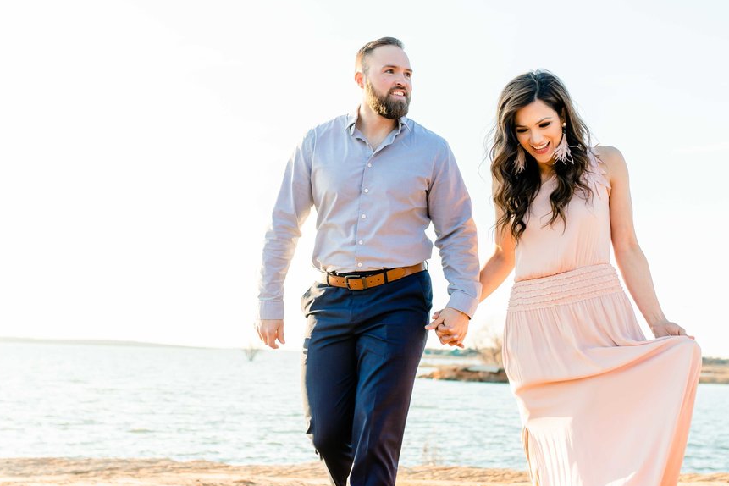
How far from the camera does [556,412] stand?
168 inches

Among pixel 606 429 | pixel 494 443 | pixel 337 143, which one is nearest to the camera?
pixel 606 429

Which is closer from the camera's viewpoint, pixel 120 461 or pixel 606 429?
pixel 606 429

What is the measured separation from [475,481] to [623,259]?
550cm

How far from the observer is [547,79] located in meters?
4.60

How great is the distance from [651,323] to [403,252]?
4.27 feet

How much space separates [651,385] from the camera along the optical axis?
4.08 m

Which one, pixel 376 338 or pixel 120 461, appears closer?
pixel 376 338

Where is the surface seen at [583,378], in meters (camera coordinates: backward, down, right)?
(-4.23, 0.65, 1.06)

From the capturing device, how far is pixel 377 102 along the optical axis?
469 cm

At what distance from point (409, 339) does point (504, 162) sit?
1064 mm

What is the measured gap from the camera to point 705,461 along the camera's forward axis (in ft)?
67.2

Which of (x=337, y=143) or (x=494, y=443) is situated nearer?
(x=337, y=143)

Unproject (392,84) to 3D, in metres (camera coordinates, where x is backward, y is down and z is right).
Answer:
(-4.66, -0.85, 0.15)

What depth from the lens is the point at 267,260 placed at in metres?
4.92

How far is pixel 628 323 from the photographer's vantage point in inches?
170

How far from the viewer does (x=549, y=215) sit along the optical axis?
4.43m

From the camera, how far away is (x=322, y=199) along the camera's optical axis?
15.8 feet

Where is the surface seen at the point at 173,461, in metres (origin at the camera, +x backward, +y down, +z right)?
(-10.91, 2.68, -2.33)

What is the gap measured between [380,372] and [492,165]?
125cm

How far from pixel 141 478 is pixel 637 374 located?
20.7ft

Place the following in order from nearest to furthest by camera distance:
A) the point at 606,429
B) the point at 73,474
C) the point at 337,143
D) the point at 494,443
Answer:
the point at 606,429, the point at 337,143, the point at 73,474, the point at 494,443

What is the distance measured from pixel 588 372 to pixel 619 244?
2.45 ft
